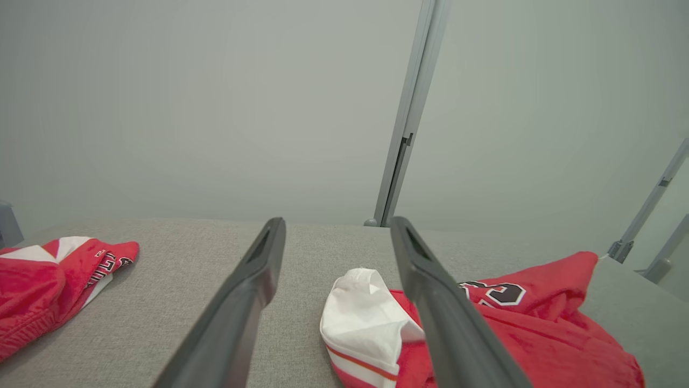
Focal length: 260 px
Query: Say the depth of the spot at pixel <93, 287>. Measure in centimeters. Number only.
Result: 25.4
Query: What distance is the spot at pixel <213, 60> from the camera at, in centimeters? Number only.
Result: 55.2
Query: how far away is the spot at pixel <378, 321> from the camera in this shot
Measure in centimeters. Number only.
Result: 23.4
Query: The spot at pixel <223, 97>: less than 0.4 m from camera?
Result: No
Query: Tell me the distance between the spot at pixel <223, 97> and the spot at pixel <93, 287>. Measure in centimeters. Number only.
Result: 46.5
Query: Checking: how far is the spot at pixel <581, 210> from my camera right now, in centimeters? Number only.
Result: 92.3
